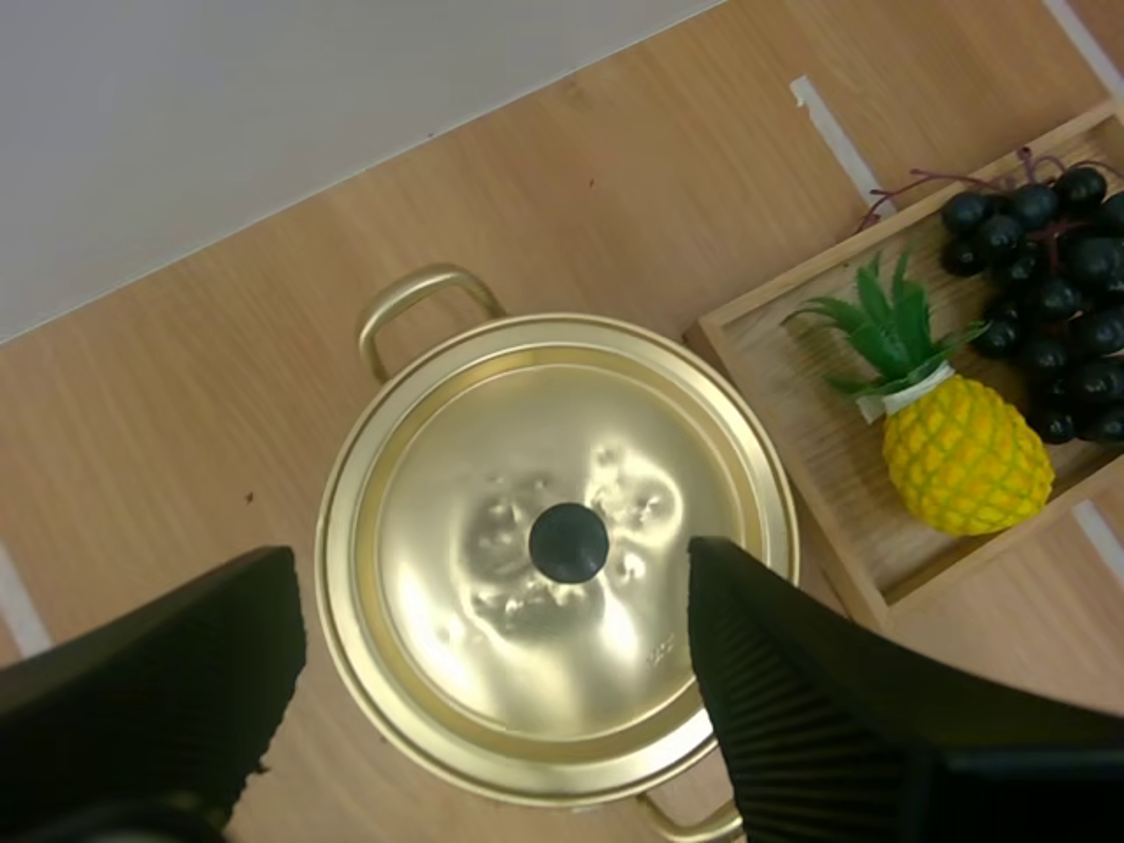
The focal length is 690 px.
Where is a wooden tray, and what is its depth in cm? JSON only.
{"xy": [801, 378], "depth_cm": 33.0}
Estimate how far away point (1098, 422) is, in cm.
30.1
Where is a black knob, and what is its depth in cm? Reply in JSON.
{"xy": [569, 543], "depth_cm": 21.8}
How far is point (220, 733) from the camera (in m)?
0.093
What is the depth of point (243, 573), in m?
0.103
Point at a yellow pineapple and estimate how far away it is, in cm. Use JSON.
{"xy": [958, 450], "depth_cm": 27.4}
